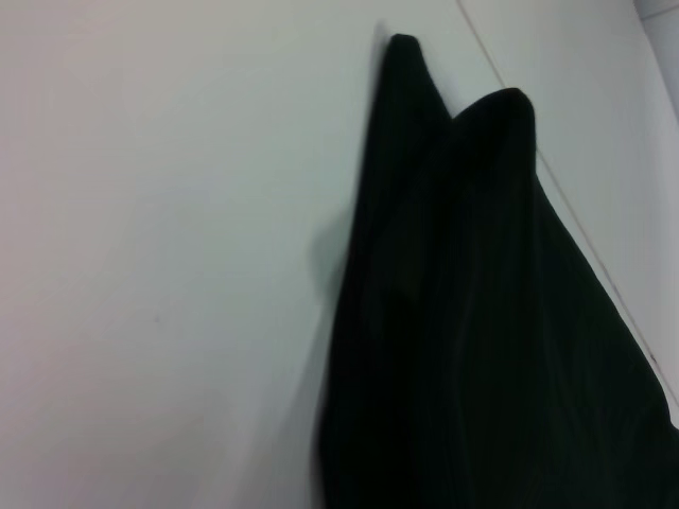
Of the two, the spot at pixel (330, 244) and the spot at pixel (177, 408), which is closest to the camera?
Answer: the spot at pixel (177, 408)
Of the two, the spot at pixel (575, 242) and the spot at pixel (413, 207), which is closest to the camera?
Answer: the spot at pixel (413, 207)
Of the two, the spot at pixel (395, 138) and the spot at pixel (20, 30), which is closest to the camera?
Answer: the spot at pixel (20, 30)
How far is it from the spot at pixel (575, 242) over to the spot at pixel (395, 138)?
Answer: 22.0 centimeters
